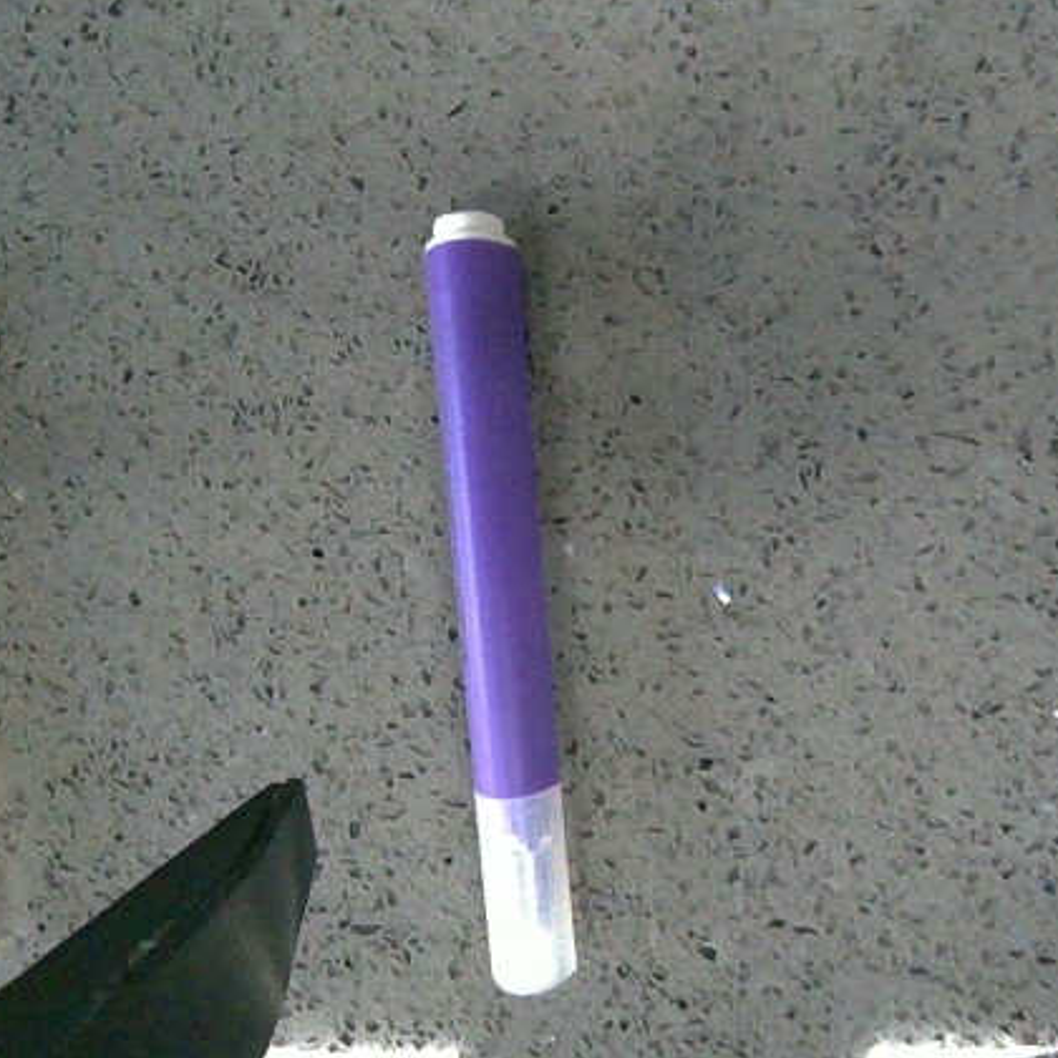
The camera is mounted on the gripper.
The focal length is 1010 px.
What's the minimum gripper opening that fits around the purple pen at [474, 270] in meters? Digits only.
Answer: 0.014
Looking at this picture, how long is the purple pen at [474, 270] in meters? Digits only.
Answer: 0.131
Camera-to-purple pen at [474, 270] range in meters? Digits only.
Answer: 0.163
